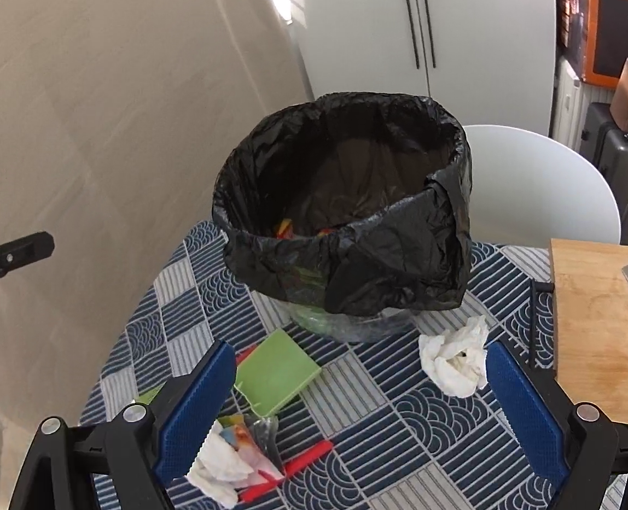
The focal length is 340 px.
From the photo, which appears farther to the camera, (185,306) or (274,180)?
(185,306)

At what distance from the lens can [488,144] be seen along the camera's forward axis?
0.45 metres

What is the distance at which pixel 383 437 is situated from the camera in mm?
288

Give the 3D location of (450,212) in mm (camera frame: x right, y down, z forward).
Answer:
(89, -28, 208)

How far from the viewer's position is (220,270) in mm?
510

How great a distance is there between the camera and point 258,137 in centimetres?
36.4

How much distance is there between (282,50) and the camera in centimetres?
110.8

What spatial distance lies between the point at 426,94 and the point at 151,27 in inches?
39.95

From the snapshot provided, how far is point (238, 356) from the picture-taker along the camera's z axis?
39.7 cm

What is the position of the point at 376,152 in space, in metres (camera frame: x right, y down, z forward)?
(0.076, -0.128, 0.401)

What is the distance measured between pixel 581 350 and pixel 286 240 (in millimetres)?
305

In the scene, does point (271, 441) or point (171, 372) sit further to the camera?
point (171, 372)

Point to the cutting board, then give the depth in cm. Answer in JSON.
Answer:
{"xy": [609, 309], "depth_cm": 26.0}

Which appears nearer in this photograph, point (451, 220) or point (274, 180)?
point (451, 220)

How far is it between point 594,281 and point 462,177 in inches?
9.47

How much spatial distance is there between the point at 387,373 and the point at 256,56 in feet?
3.48

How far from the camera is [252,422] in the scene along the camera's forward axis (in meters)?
0.32

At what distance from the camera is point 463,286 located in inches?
8.86
